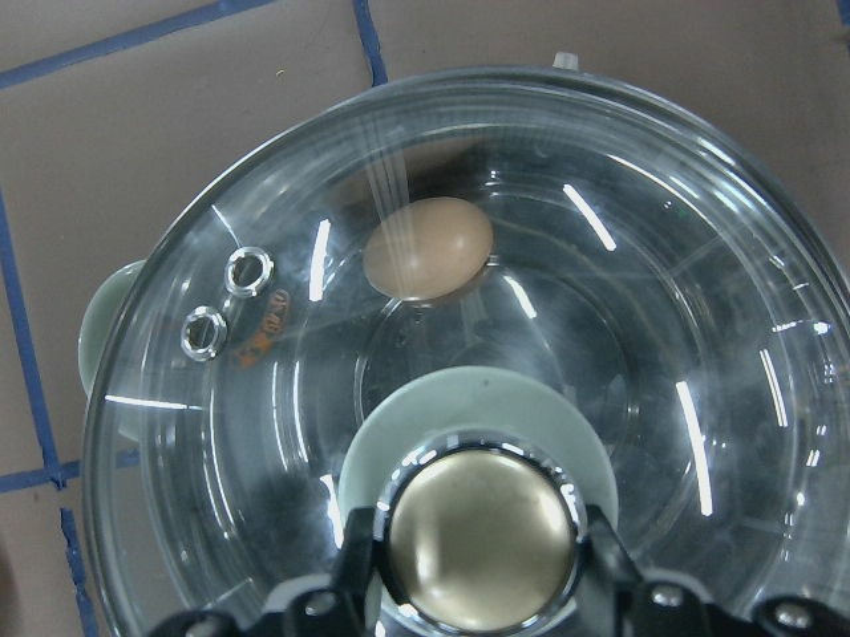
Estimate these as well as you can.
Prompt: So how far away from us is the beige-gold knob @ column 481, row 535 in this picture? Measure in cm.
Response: It's roughly 13.6 centimeters from the lens.

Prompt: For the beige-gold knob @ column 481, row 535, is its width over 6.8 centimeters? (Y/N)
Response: N

